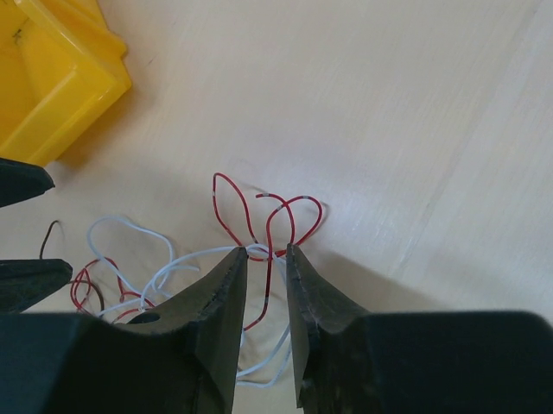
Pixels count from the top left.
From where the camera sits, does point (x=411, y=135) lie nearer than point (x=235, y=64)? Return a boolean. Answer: true
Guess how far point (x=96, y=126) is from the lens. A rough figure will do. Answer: 0.26 m
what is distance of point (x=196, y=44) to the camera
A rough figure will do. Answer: 0.23 m
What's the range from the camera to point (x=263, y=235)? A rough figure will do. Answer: 0.19 m
